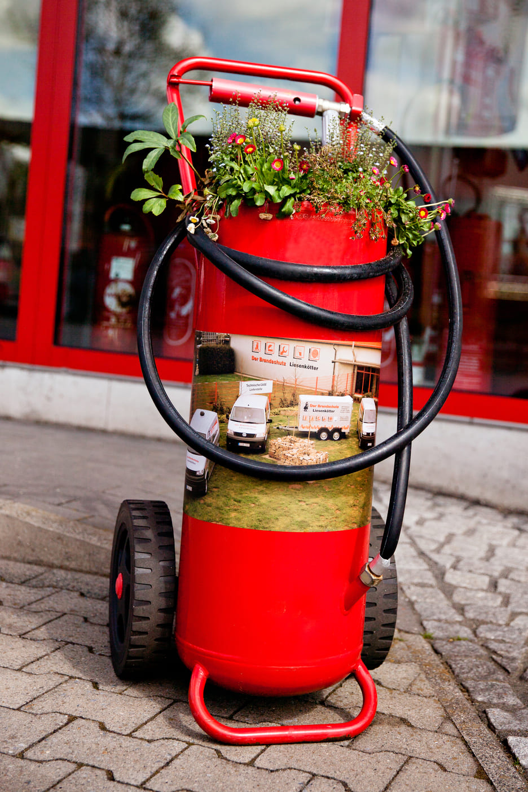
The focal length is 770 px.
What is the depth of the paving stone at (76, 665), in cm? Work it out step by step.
Opposite edges: (28, 665), (126, 688)
True span ≈ 32.5 cm
Apparent span = √((126 - 28)² + (688 - 665)²) = 101 px
Distance from the camera = focal length × true span / apparent span = 770 × 32.5 / 101 = 247.8 cm
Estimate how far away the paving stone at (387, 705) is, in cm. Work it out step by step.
Opposite edges: (332, 693), (443, 719)
True span ≈ 36.5 cm
Apparent span = √((443 - 332)² + (719 - 693)²) = 114 px
Distance from the camera = focal length × true span / apparent span = 770 × 36.5 / 114 = 246.5 cm
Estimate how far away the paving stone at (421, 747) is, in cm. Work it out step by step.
Opposite edges: (351, 739), (475, 768)
True span ≈ 36.4 cm
Apparent span = √((475 - 351)² + (768 - 739)²) = 127 px
Distance from the camera = focal length × true span / apparent span = 770 × 36.4 / 127 = 220.7 cm
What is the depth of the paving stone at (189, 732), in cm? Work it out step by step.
Opposite edges: (148, 721), (262, 750)
True span ≈ 32.7 cm
Apparent span = √((262 - 148)² + (750 - 721)²) = 118 px
Distance from the camera = focal length × true span / apparent span = 770 × 32.7 / 118 = 213.4 cm
